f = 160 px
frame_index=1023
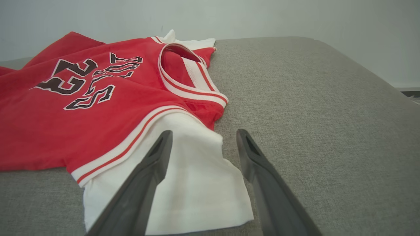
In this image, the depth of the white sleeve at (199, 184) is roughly 13.2 centimeters.
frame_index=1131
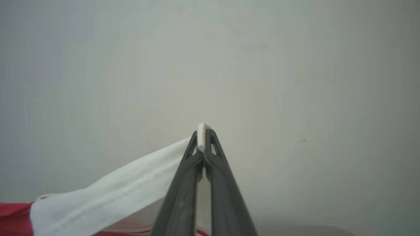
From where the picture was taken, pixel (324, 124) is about 47.3 centimeters away.
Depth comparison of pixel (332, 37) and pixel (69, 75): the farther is pixel (69, 75).
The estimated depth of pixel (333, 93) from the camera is 46.0 centimeters.
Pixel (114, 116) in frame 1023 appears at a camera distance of 17.0 centimeters.
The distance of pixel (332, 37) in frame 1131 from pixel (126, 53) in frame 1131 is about 60.4 centimeters.
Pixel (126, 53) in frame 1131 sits 52.3 centimeters from the camera.
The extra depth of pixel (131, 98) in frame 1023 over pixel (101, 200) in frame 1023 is 5.1 centimeters.
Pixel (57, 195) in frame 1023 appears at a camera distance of 13.2 centimeters.
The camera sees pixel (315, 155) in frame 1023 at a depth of 15.1 centimeters.
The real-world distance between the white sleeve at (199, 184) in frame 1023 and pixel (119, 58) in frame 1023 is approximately 26.6 centimeters.
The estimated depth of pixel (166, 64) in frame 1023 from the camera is 21.1 centimeters.
